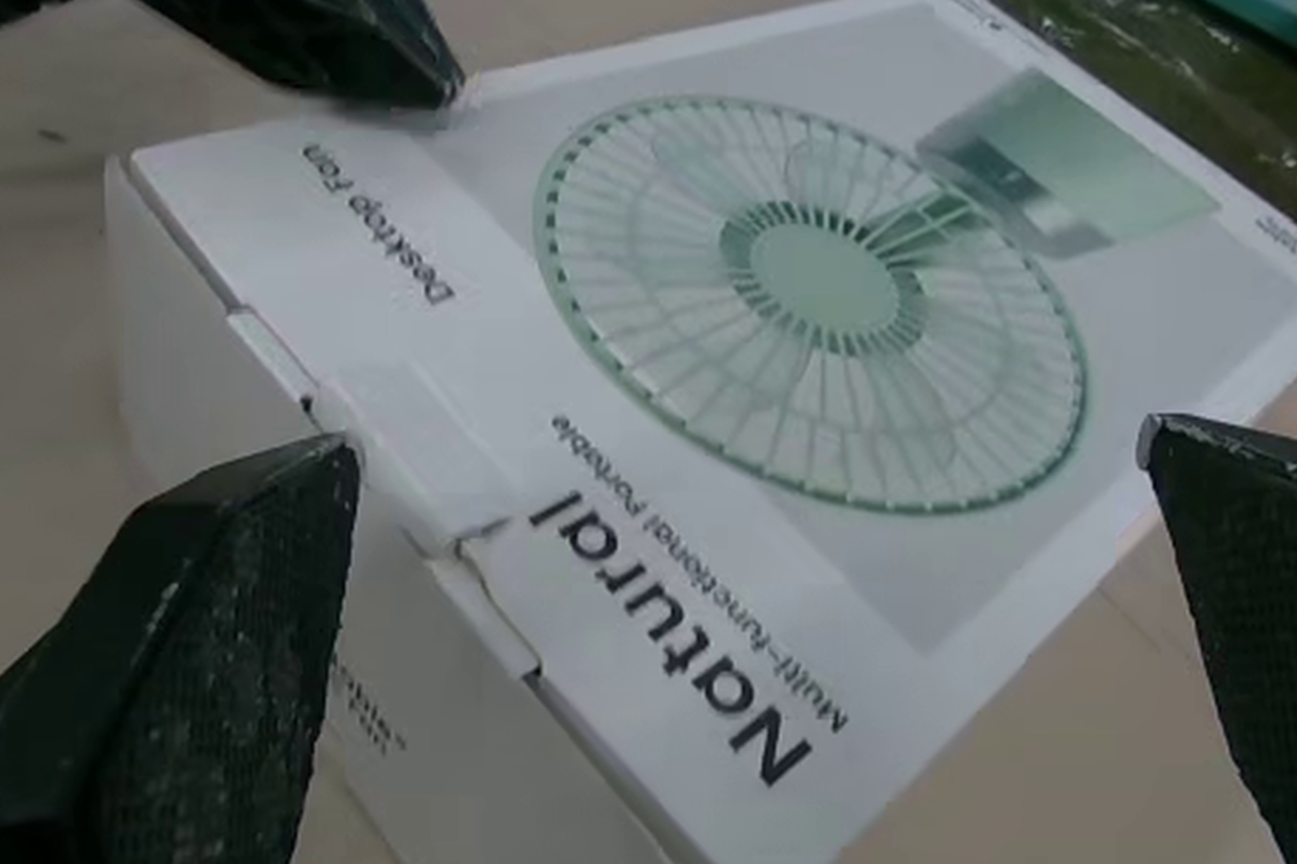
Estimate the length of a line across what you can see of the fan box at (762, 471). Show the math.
True size ~ 13.8 cm
Edges: (412, 121), (988, 698)
Size in pixels = sqrt((988 - 412)**2 + (698 - 121)**2) = 815 px
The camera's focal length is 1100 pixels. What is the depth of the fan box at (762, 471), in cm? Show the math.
Depth = focal length * true size / size in pixels = 1100 * 13.8 / 815 = 18.6 cm
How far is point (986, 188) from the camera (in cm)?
25.5
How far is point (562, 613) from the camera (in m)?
0.142
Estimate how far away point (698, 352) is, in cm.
18.4
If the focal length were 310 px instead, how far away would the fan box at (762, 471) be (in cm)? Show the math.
Depth = focal length * true size / size in pixels = 310 * 13.8 / 815 = 5.2 cm
